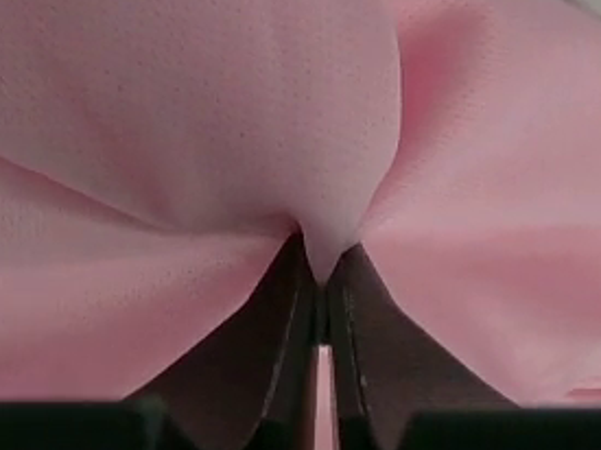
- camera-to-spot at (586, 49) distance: 7.0 in.
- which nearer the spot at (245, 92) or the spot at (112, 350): The spot at (245, 92).
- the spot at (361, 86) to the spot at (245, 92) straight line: 0.8 in.
